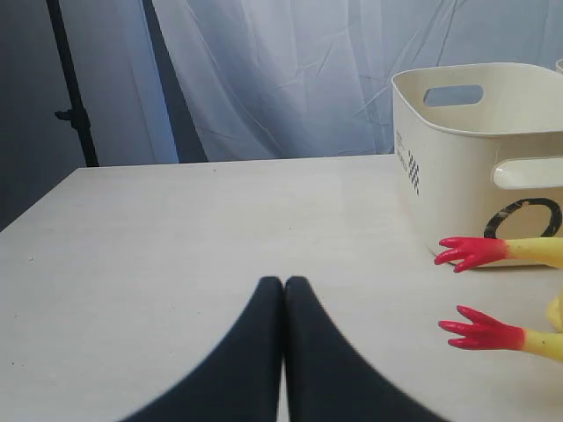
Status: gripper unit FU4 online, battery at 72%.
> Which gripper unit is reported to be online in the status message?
FU4
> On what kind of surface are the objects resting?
The objects are resting on a plain, pale tabletop.
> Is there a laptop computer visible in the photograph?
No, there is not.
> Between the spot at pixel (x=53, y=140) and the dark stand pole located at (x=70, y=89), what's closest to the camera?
dark stand pole located at (x=70, y=89)
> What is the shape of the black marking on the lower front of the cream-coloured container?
A curved ring or arc
